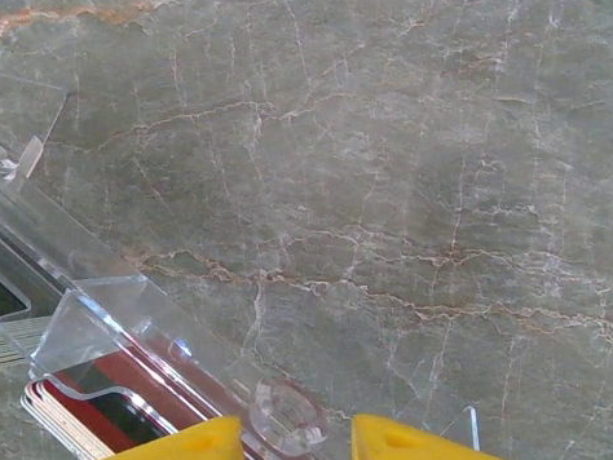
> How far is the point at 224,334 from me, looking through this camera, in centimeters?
Approximately 19.9 cm.
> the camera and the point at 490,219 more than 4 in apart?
Yep
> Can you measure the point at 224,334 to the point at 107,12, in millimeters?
Just about 135 mm.
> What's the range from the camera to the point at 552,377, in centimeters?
The point at 552,377 sits about 16.8 cm away.
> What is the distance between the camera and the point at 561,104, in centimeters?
The depth is 16.0 cm.
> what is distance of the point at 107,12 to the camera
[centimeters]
Roughly 20.0 cm.
